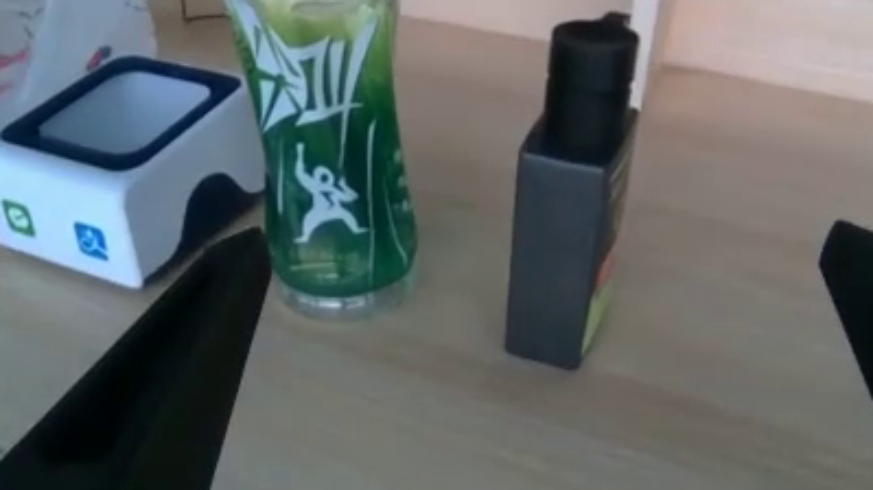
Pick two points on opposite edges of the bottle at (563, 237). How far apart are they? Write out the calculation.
Physical size ~ 14.3 cm
Edge pixels: (545, 363), (596, 21)
Apparent size = sqrt((596 - 545)**2 + (363 - 21)**2) = 346 px
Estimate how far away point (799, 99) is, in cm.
54.2
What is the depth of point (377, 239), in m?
0.311
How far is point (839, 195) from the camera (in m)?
0.440
